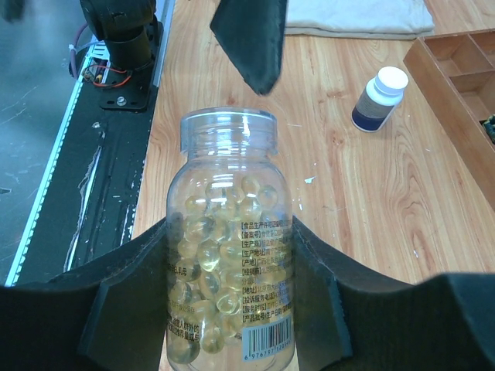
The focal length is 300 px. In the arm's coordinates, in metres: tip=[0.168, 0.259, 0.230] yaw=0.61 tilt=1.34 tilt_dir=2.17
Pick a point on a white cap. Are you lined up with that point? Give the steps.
White cap: at (390, 80)
Where the gripper would land if lowered vertically: (232, 223)
Gap right in the picture: about 0.202 m
Gap up in the picture: about 0.242 m
Picture right, in the arm's axes = (cos(yaw), sin(yaw)) = (cos(0.61), sin(0.61)) = (0.820, 0.573)
Picture up, in the arm's axes = (-sin(yaw), cos(yaw)) = (-0.573, 0.820)
Move = gap right * picture right + gap up * picture up = 0.202 * (0.820, 0.573) + 0.242 * (-0.573, 0.820) = (0.027, 0.314) m
Target = tip + move = (0.168, 0.259) + (0.027, 0.314) = (0.195, 0.573) m
Distance to move = sqrt(0.027^2 + 0.314^2) = 0.315 m
Lined up (within 0.02 m)? 0.315 >= 0.02, so no
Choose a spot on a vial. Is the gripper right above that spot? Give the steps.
Vial: at (382, 96)
Where the gripper would land if lowered vertically: (232, 223)
Gap right in the picture: about 0.198 m
Gap up in the picture: about 0.233 m
Picture right, in the arm's axes = (cos(yaw), sin(yaw)) = (cos(0.61), sin(0.61)) = (0.820, 0.573)
Picture up, in the arm's axes = (-sin(yaw), cos(yaw)) = (-0.573, 0.820)
Move = gap right * picture right + gap up * picture up = 0.198 * (0.820, 0.573) + 0.233 * (-0.573, 0.820) = (0.029, 0.305) m
Target = tip + move = (0.168, 0.259) + (0.029, 0.305) = (0.197, 0.564) m
Distance to move = sqrt(0.029^2 + 0.305^2) = 0.306 m
Lined up (within 0.02 m)? 0.306 >= 0.02, so no
